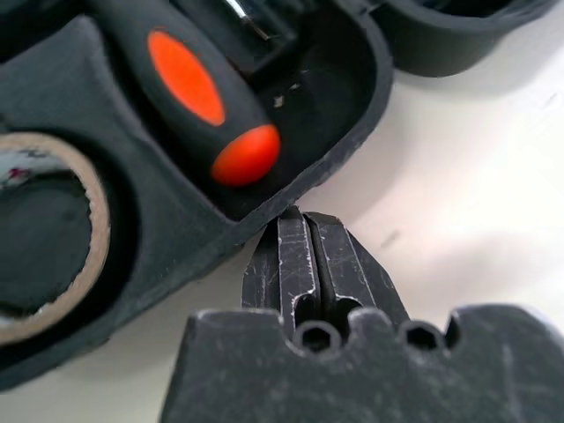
(1) Looking at this photo, would you say the black tool case at (x=349, y=150) is nearer to the camera than the pale counter at (x=475, y=175)?
Solution: Yes.
(2) What distance separates the point at (x=528, y=276) from the camera? Answer in metres. Tell me briefly.
Solution: Somewhere near 0.10 m.
(3) How do the point at (x=42, y=355) and the point at (x=490, y=379) compare, which is closer to the camera? Answer in a sentence.
Solution: That would be the point at (x=490, y=379).
(4) Give me the range from the camera to the black-and-orange-handled screwdriver at (x=194, y=98). Answer in metres. Answer in a sentence.
Solution: The camera is 0.10 m from the black-and-orange-handled screwdriver at (x=194, y=98).
(5) From where this photo was taken, how far away is the point at (x=359, y=293)? Answer in metres. Answer in a sentence.
Solution: The point at (x=359, y=293) sits about 0.06 m away.
(6) From the viewpoint of this shot, is the point at (x=420, y=135) under 0.082 m away?
Solution: No.
(7) what is distance of the point at (x=293, y=59) to the camera
Answer in metres. Tell me briefly.
Solution: Close to 0.12 m.
(8) Under 0.2 m from the camera, the point at (x=71, y=126)?
Solution: Yes.
